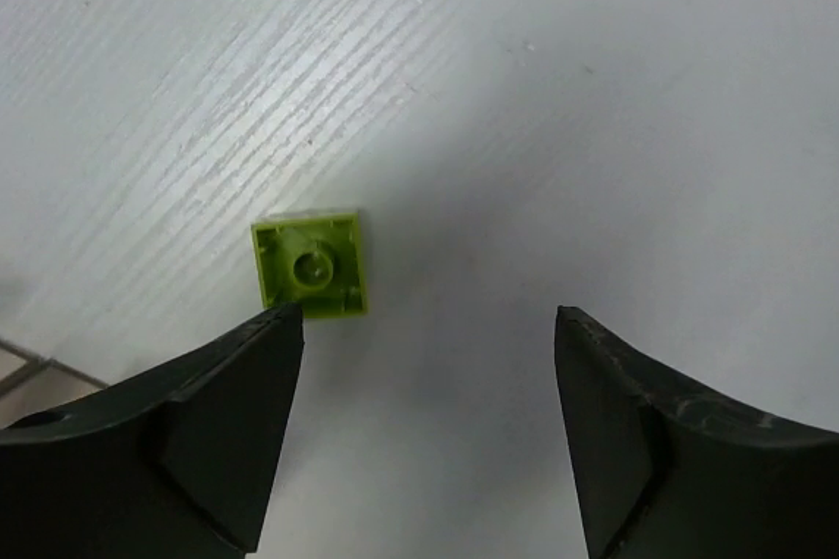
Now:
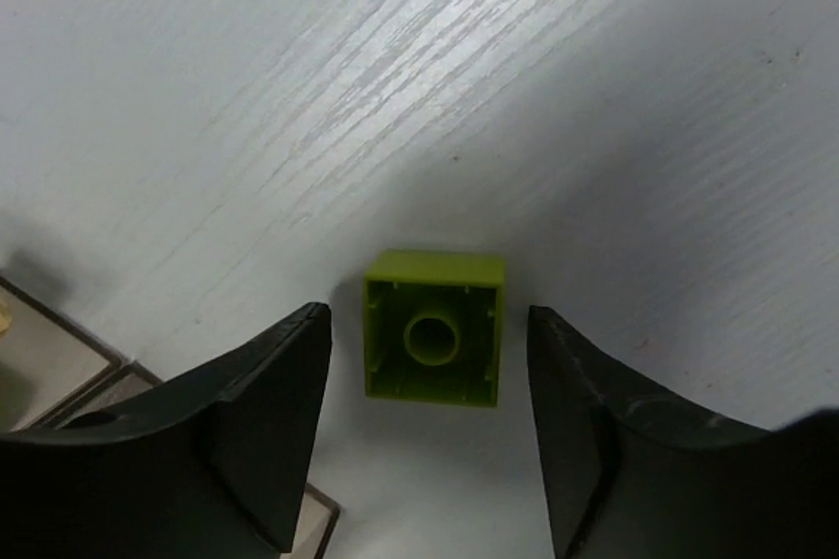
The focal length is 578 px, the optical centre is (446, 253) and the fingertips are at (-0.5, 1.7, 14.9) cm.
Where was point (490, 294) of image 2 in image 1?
[349, 224]
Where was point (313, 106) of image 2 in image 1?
[193, 115]
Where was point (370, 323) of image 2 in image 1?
[262, 266]
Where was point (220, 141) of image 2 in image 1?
[117, 151]
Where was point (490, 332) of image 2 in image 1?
[354, 254]
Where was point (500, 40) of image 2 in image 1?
[329, 52]
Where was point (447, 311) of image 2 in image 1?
[320, 245]
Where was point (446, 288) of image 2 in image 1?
[316, 226]
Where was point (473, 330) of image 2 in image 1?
[342, 256]
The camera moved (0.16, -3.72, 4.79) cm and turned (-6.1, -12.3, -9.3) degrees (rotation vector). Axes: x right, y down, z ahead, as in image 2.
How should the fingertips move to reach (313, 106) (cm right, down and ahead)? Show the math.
In image 1: (193, 115)
Lens distortion: small
Without the rotation = (193, 115) rotated by (6.1, 12.3, 9.3) degrees = (353, 30)
Shift in y = 30 - 106 = -76 px
Pixels from centre = 30 - 253 = -223 px
Depth = (focal length * move down - pixels from centre * move ahead) / shift = (578 * (-3.72) - (-223) * 4.79) / (-76) = (-2150.16 - (-1068.17)) / (-76) = -1081.99 / (-76) = 14.2 cm
Right of the camera = (x - centre x) * depth / focal length = (313 - 446) * 14.2 / 578 = -3.3 cm
Down from the camera = (y - centre y) * depth / focal length = (106 - 253) * 14.2 / 578 = -3.6 cm
From the fingertips = (right, down, depth) - fingertips = (-3.3, -3.6, 14.2) - (-0.5, 1.7, 14.9) = (-2.8, -5.3, -0.7) cm
Between the fingers? no
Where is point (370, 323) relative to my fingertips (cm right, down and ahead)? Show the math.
In image 1: (262, 266)
Lens distortion: small
Without the rotation = (262, 266) rotated by (6.1, 12.3, 9.3) degrees = (396, 186)
Shift in y = 186 - 323 = -137 px
Pixels from centre = 186 - 253 = -67 px
Depth = (focal length * move down - pixels from centre * move ahead) / shift = (578 * (-3.72) - (-67) * 4.79) / (-137) = (-2150.16 - (-320.93)) / (-137) = -1829.23 / (-137) = 13.4 cm
Right of the camera = (x - centre x) * depth / focal length = (370 - 446) * 13.4 / 578 = -1.8 cm
Down from the camera = (y - centre y) * depth / focal length = (323 - 253) * 13.4 / 578 = 1.6 cm
From the fingertips = (right, down, depth) - fingertips = (-1.8, 1.6, 13.4) - (-0.5, 1.7, 14.9) = (-1.3, -0.1, -1.5) cm
Between the fingers? maybe
